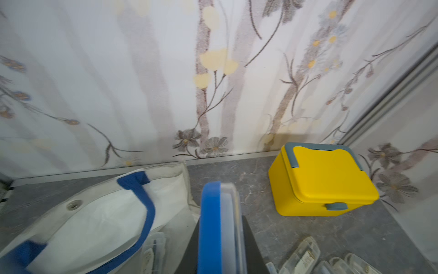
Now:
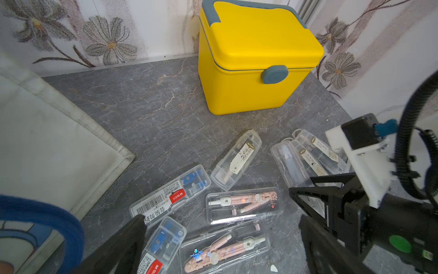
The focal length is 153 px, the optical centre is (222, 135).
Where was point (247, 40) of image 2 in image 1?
[318, 184]
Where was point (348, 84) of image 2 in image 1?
[406, 202]
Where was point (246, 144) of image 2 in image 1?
[307, 252]
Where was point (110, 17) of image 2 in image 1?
[221, 136]
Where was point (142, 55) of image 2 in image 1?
[229, 152]
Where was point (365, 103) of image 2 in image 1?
[427, 228]
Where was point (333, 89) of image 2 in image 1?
[389, 200]
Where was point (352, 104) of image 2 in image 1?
[411, 223]
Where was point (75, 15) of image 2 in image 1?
[204, 137]
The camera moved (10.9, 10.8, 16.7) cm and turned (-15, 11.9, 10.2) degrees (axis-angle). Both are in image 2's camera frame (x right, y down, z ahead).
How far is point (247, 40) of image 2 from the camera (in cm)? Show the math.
Same point in image 1: (318, 184)
Lens distortion: small, but non-square pixels can throw off triangulation
Depth ≈ 23.3 cm
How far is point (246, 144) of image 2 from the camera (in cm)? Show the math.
Same point in image 1: (307, 252)
Lens distortion: small, but non-square pixels can throw off triangulation
Depth ≈ 30.6 cm
